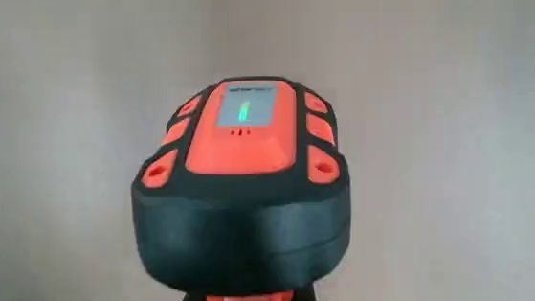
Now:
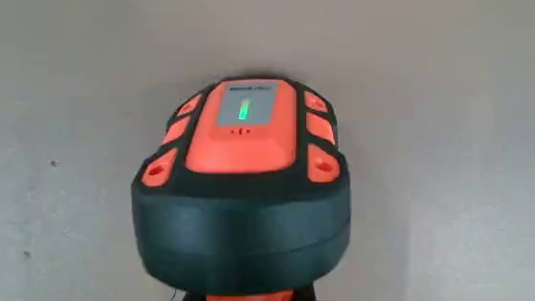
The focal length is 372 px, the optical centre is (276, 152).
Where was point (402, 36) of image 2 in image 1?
[407, 49]
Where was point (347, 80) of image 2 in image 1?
[379, 73]
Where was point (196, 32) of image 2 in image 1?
[301, 54]
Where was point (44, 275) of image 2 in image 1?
hidden
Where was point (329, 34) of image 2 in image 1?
[369, 51]
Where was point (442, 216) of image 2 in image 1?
[432, 140]
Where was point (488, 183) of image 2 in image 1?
[456, 122]
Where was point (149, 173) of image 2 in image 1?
on the gripper
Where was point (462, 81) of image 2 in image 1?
[440, 69]
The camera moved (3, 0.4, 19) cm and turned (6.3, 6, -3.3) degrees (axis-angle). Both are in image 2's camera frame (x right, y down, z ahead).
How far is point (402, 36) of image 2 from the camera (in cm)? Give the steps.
In image 1: (407, 49)
Lens distortion: small
Without the rotation = (407, 49) rotated by (-6.3, -6, 3.3) degrees = (366, 101)
Shift in y = 101 - 36 = 65 px
Pixels from centre = 101 - 152 = -51 px
Depth = (focal length * move down - pixels from centre * move ahead) / shift = (372 * 0.4 - (-51) * 19) / 65 = (148.8 - (-969)) / 65 = 1117.8 / 65 = 17.2 cm
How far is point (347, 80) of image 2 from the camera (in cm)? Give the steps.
In image 1: (379, 73)
Lens distortion: small
Without the rotation = (379, 73) rotated by (-6.3, -6, 3.3) degrees = (340, 121)
Shift in y = 121 - 80 = 41 px
Pixels from centre = 121 - 152 = -31 px
Depth = (focal length * move down - pixels from centre * move ahead) / shift = (372 * 0.4 - (-31) * 19) / 41 = (148.8 - (-589)) / 41 = 737.8 / 41 = 18.0 cm
